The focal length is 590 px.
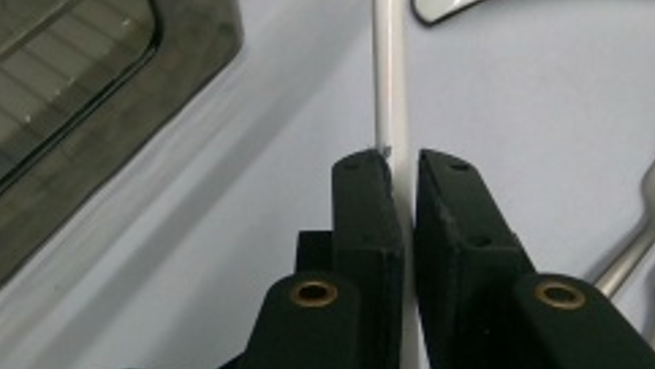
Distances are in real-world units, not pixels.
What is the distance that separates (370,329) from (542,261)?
0.340ft

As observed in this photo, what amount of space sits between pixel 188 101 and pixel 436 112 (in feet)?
0.264

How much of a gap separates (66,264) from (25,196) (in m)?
0.027

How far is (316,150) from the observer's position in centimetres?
18.5

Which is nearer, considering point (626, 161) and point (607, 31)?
point (626, 161)

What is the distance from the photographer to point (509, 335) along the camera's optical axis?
0.236 feet

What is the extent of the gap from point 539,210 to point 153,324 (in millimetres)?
115

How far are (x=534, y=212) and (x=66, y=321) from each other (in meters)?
0.135

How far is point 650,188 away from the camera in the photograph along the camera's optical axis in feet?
0.572

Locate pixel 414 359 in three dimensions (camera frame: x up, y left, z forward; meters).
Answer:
(-0.029, -0.015, 0.099)

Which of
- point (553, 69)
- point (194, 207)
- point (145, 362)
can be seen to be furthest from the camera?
point (553, 69)

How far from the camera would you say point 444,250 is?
0.081 metres

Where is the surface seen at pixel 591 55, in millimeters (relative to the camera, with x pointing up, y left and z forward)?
(45, -92, 200)

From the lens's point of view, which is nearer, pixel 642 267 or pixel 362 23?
pixel 642 267

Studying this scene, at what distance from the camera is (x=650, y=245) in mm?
165

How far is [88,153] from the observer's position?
0.531ft

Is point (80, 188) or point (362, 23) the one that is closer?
point (80, 188)

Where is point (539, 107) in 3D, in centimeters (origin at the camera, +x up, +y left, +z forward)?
(2.6, -7.0, 19.1)

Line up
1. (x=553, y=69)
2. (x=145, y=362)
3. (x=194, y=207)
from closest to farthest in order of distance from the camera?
(x=145, y=362) → (x=194, y=207) → (x=553, y=69)

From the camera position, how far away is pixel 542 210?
0.174 metres

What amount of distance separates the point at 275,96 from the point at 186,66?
3.1 cm

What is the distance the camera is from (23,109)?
18.8 cm

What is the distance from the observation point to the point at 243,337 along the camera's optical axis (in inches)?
6.27
